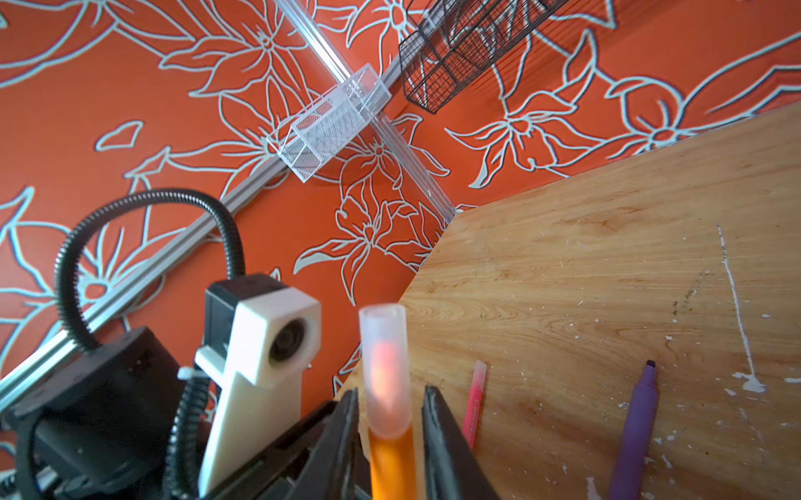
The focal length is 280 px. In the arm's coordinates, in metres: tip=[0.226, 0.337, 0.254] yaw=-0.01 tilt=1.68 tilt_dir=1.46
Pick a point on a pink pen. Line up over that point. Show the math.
Pink pen: at (474, 403)
Going straight down, the gripper lands: below the image
Offset right in the image ≈ -0.066 m
Offset up in the image ≈ 0.199 m
Image right, in the arm's axes = (cos(yaw), sin(yaw)) = (cos(-0.01), sin(-0.01)) = (1.000, -0.010)
Image up, in the arm's axes = (-sin(yaw), cos(yaw)) = (0.010, 1.000)
Move = offset right × image right + offset up × image up = -0.066 × (1.000, -0.010) + 0.199 × (0.010, 1.000) = (-0.064, 0.200) m
Goal = tip + move = (0.226, 0.337) + (-0.064, 0.200) = (0.162, 0.537) m
Distance to move = √((-0.064)² + 0.200²) = 0.210 m
Lined up already (within 0.02 m)? 0.210 ≥ 0.02, so no
